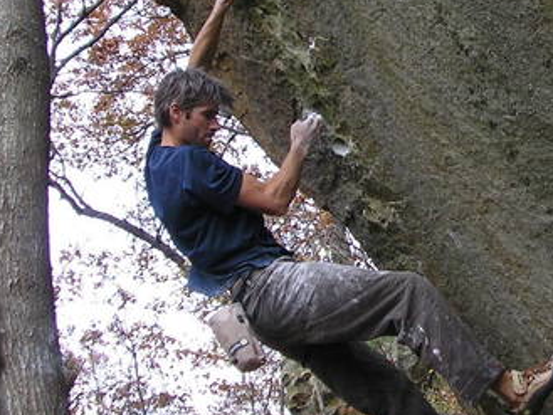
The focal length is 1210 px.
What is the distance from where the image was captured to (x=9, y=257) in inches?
234

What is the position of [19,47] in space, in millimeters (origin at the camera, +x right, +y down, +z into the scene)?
(-1305, -821, 6316)

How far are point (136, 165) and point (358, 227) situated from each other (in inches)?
401

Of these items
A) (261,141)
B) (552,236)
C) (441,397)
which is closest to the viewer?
(552,236)

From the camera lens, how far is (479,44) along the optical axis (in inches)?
198

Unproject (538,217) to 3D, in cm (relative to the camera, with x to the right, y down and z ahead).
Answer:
(114, 5, 523)

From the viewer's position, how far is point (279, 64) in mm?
6025

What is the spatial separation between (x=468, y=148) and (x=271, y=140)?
142cm

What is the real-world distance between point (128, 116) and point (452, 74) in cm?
1091

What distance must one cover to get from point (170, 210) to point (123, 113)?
34.0 ft

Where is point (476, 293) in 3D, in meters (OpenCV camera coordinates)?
(0.94, 0.41, 5.67)

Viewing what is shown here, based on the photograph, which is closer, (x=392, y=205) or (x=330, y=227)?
(x=392, y=205)

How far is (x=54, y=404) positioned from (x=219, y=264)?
3.22 feet

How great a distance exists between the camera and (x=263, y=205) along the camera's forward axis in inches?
212

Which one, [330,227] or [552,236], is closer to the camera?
[552,236]

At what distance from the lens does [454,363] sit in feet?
17.2

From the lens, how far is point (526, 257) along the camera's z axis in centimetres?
537

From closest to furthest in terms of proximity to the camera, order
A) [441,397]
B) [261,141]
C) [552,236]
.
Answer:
[552,236] < [261,141] < [441,397]

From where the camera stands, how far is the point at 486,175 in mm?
5317

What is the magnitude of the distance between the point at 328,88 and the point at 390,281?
3.38 ft

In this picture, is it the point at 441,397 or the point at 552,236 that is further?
the point at 441,397

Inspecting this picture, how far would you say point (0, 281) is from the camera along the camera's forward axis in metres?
5.91

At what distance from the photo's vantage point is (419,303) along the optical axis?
5351 mm
